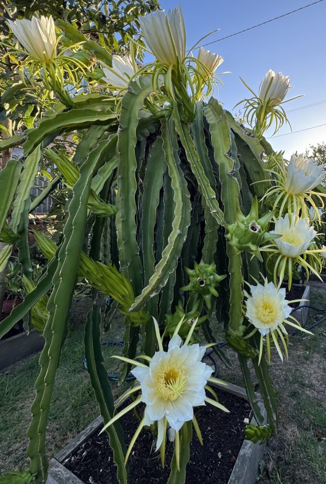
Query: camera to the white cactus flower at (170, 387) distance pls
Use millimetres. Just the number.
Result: 647
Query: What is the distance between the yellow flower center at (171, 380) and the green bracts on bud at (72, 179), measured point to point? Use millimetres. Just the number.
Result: 538
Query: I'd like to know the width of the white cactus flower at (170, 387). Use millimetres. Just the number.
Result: 304
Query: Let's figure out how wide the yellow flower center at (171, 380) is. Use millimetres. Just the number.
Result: 78
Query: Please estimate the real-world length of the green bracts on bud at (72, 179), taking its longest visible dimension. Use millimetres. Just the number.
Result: 235
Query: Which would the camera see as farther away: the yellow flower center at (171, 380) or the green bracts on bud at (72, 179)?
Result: green bracts on bud
